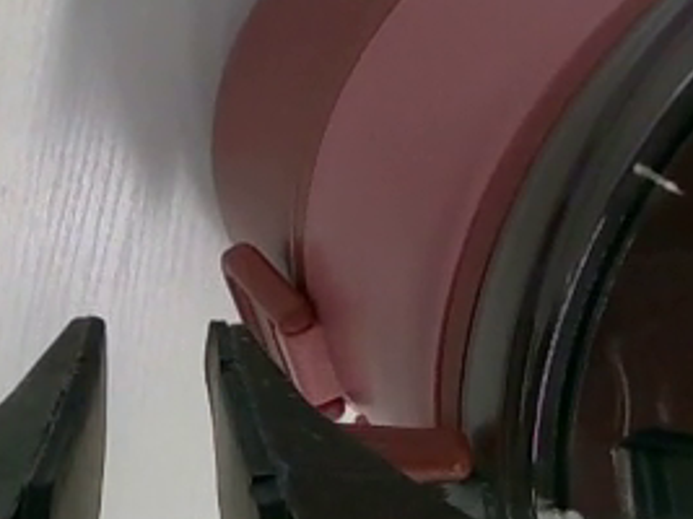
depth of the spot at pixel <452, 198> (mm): 159
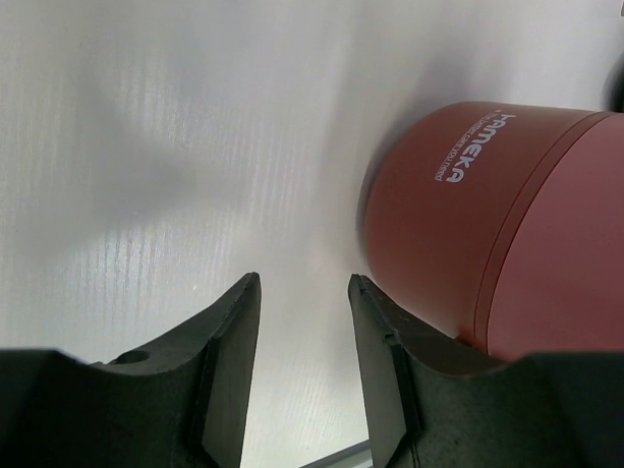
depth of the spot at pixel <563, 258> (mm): 141
